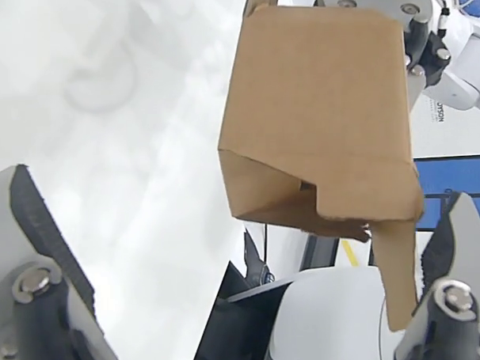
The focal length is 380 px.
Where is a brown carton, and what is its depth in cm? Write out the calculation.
Position in the image: (314, 143)
Endpoints: (220, 141), (407, 117)
Apparent size = sqrt((407 - 220)^2 + (141 - 117)^2) = 189 px
True size: about 7.8 cm
Distance = focal length * true size / apparent size = 380 * 7.8 / 189 = 15.7 cm
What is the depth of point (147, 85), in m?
0.354
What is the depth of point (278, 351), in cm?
58.3
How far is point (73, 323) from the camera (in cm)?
8.0
